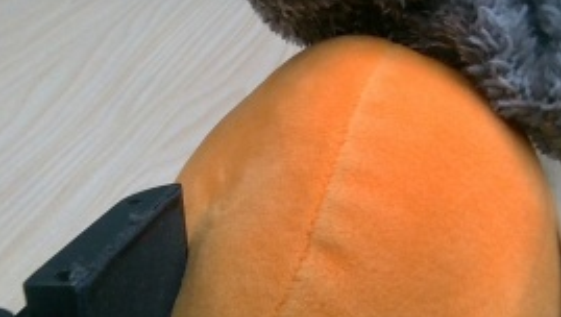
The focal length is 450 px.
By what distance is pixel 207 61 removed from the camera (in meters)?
0.33

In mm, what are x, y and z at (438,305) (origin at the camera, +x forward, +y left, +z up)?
(71, -26, -24)

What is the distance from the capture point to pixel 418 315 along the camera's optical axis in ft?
0.23

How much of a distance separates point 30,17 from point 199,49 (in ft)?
0.50

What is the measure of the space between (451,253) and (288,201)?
29 mm

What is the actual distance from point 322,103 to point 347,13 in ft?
0.13

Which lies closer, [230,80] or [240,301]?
[240,301]

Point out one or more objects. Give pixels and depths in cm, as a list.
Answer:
- orange plush ball (363,240): 7.3 cm

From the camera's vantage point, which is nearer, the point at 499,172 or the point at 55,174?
the point at 499,172

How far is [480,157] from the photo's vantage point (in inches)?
3.18

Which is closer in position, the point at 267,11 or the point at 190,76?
the point at 267,11

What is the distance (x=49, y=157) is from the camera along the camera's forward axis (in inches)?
10.30

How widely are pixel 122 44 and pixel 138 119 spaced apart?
98 millimetres

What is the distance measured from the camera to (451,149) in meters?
0.08

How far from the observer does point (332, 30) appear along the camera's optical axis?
118 millimetres

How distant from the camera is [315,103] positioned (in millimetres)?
86

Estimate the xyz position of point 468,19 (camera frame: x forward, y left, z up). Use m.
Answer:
(0.095, -0.041, 0.030)

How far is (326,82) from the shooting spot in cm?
8.8
